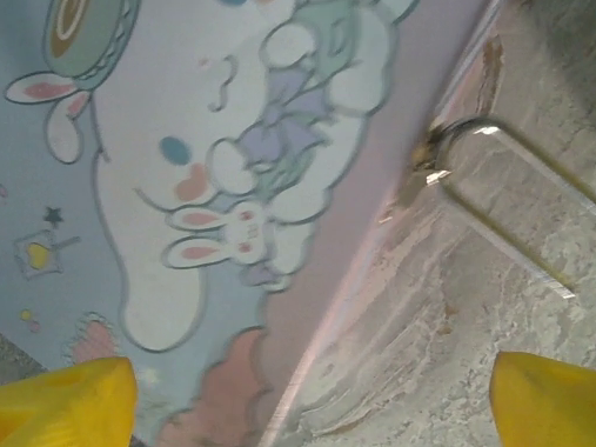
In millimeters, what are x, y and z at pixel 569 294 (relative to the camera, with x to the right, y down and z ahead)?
(86, 22, 145)

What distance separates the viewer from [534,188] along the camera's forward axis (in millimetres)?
144

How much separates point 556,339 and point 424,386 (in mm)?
47

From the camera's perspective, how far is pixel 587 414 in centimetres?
6.7

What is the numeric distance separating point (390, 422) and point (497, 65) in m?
0.131

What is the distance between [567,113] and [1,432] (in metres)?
0.158

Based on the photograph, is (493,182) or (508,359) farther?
(493,182)

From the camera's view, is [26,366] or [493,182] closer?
[493,182]

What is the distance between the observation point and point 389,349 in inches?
6.69

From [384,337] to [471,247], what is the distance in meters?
0.045

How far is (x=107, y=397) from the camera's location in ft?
0.276

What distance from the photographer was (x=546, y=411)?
0.245 ft

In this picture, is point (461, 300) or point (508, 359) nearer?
point (508, 359)

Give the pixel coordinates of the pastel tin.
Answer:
(215, 102)

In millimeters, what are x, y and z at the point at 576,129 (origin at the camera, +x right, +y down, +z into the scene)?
(84, -28, 137)

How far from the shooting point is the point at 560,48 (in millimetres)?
135

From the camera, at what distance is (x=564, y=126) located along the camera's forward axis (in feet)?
0.452

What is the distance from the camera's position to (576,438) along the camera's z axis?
0.220 ft
